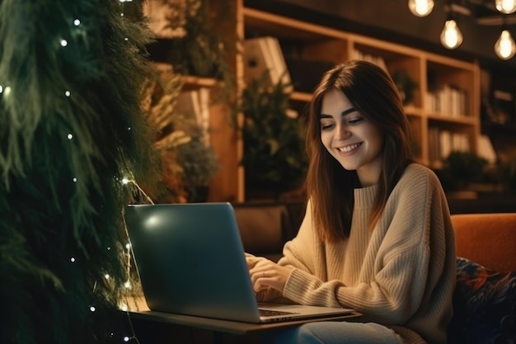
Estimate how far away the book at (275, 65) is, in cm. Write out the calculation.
Edges: (271, 36), (272, 84)
Physical size ≈ 24.0 cm
Size in the image = sqrt((272 - 271)^2 + (84 - 36)^2) = 48 px
Focal length ≈ 810 px
Depth = focal length * physical size / size in the image = 810 * 24.0 / 48 = 405.0 cm
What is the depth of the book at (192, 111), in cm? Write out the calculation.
Edges: (205, 87), (206, 145)
Physical size ≈ 25.6 cm
Size in the image = sqrt((206 - 205)^2 + (145 - 87)^2) = 58 px
Depth = focal length * physical size / size in the image = 810 * 25.6 / 58 = 357.5 cm
